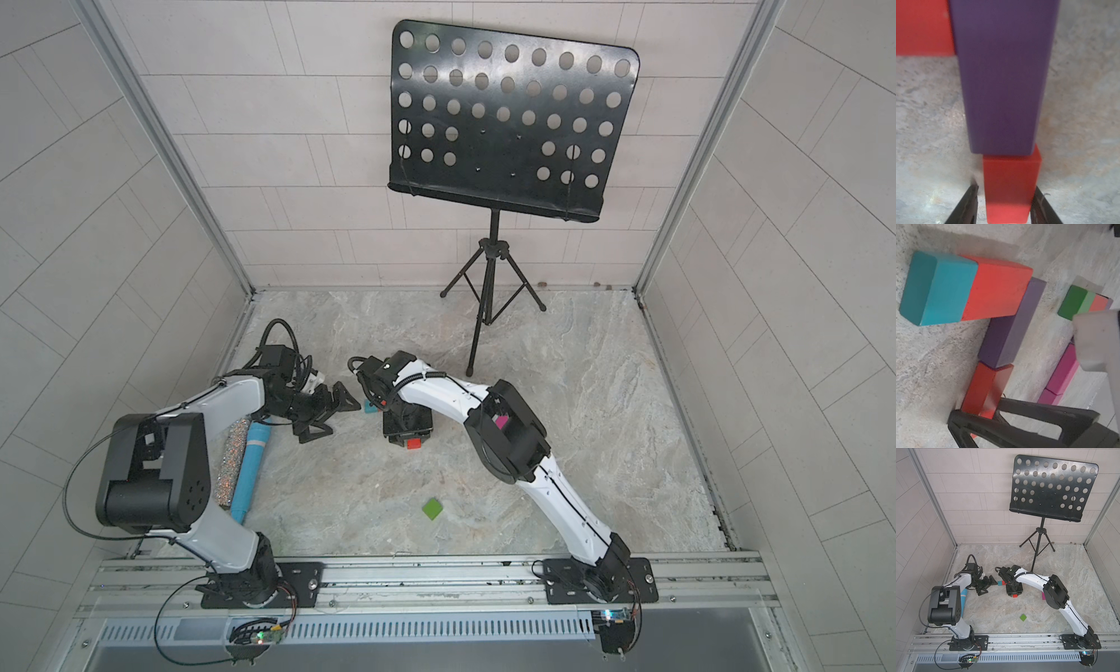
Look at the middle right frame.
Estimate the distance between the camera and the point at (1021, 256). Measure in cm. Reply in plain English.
The camera is 20.1cm from the point at (1021, 256).
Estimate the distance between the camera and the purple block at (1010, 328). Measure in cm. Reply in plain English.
The camera is 20.0cm from the purple block at (1010, 328).
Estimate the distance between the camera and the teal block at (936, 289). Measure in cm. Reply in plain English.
The camera is 11.8cm from the teal block at (936, 289).
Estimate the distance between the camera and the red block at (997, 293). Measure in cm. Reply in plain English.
The camera is 16.4cm from the red block at (997, 293).
